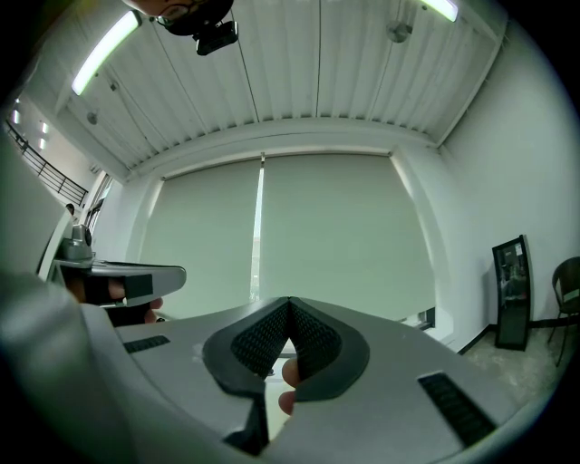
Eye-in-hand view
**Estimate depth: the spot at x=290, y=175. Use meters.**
1.385 m

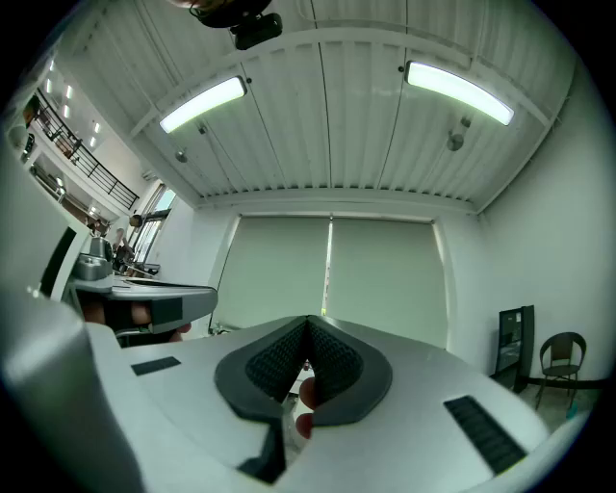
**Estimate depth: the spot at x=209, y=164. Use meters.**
1.827 m

